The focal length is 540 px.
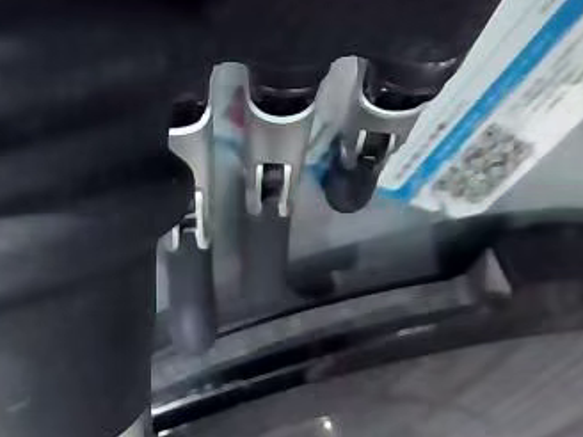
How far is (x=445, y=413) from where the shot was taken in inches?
8.08

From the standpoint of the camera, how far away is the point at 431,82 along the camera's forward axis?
10.2 centimetres

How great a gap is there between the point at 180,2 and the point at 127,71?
1.0cm

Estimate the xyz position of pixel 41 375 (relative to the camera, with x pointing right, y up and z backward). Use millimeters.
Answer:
(-26, -16, -51)

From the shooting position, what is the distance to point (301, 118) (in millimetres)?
125

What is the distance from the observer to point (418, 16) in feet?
0.266

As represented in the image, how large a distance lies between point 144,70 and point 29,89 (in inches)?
0.49

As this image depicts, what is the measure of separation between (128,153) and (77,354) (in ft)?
0.072

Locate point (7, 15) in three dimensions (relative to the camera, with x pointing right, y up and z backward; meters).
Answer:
(-0.023, 0.016, -0.043)

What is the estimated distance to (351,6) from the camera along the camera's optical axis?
7.5 cm

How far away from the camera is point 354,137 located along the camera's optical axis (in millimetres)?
141

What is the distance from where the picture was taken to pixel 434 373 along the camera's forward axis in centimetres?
18.6

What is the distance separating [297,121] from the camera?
0.416 feet

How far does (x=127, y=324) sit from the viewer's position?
58 mm

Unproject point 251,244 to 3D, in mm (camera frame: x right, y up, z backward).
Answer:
(-12, -8, -165)
